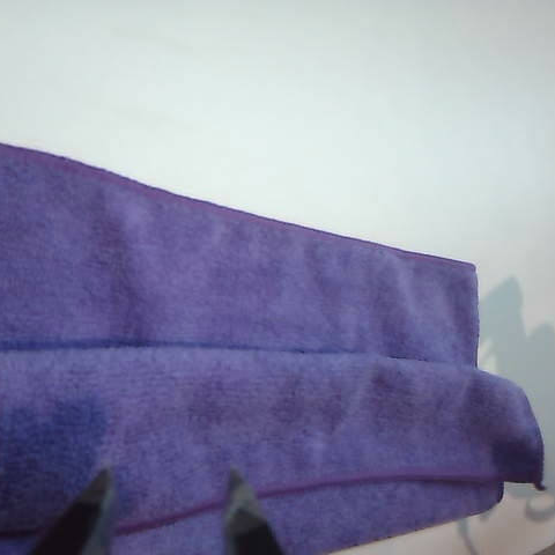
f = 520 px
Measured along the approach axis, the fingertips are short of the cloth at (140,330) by 4 in.
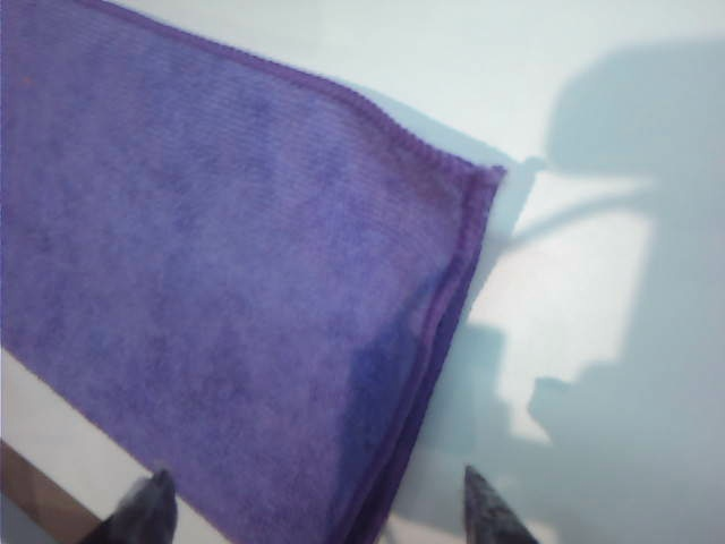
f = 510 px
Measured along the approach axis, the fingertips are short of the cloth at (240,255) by 3 in.
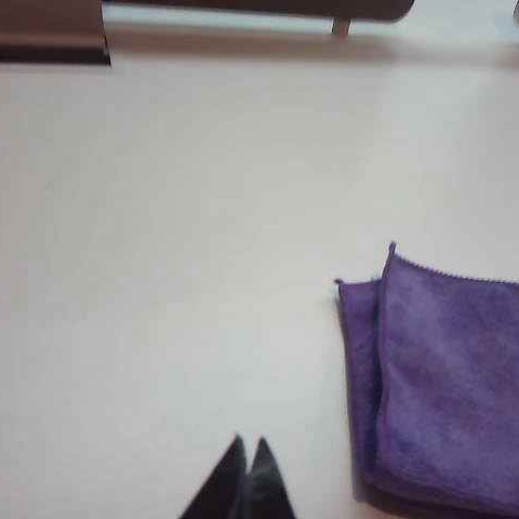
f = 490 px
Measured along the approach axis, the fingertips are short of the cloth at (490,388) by 5 in.
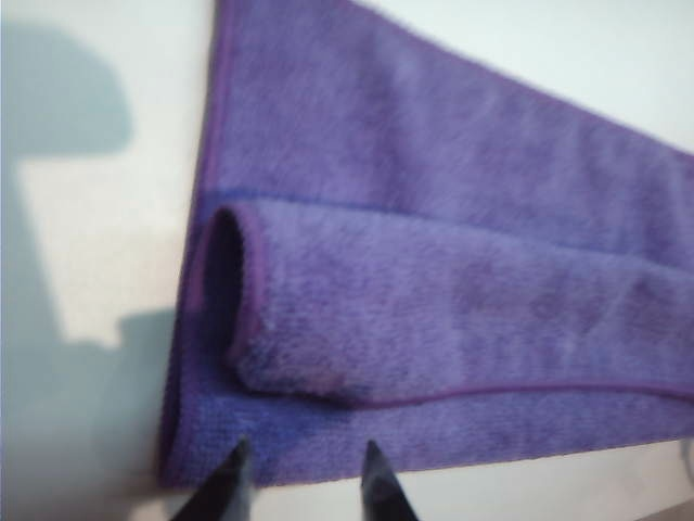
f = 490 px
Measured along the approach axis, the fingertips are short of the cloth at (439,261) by 3 in.
